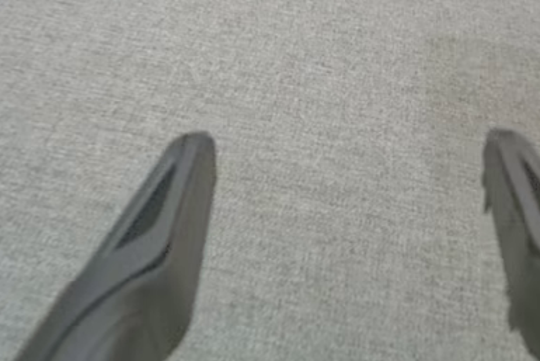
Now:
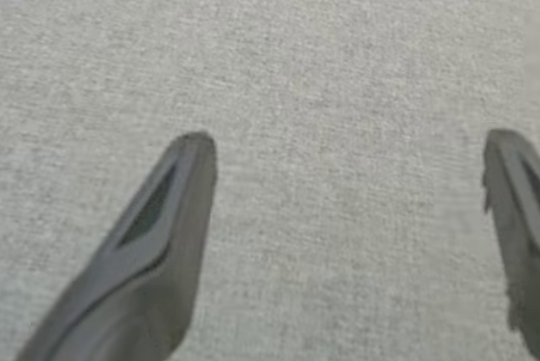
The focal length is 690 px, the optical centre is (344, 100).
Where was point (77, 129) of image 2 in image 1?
[198, 103]
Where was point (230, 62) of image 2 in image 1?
[328, 50]
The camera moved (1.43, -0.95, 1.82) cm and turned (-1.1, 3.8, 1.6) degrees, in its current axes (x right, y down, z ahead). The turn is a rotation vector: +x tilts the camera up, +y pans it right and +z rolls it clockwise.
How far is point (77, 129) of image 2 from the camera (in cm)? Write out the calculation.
Match in image 1: (198, 103)
Lens distortion: small
Corrected for the turn = (198, 103) rotated by (1.1, -3.8, -1.6) degrees = (149, 94)
Disparity in x = 149 - 77 = 72 px
Pixels from centre = 149 - 344 = -195 px
Depth = (focal length × move right - pixels from centre × move ahead) / disparity = (690 × 1.43 - (-195) × 1.82) / 72 = (986.7 - (-354.9)) / 72 = 1341.6 / 72 = 18.6 cm
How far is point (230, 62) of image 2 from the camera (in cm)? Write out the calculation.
Match in image 1: (328, 50)
Lens distortion: small
Corrected for the turn = (328, 50) rotated by (1.1, -3.8, -1.6) degrees = (280, 38)
Disparity in x = 280 - 230 = 50 px
Pixels from centre = 280 - 344 = -64 px
Depth = (focal length × move right - pixels from centre × move ahead) / disparity = (690 × 1.43 - (-64) × 1.82) / 50 = (986.7 - (-116.48)) / 50 = 1103.18 / 50 = 22.1 cm
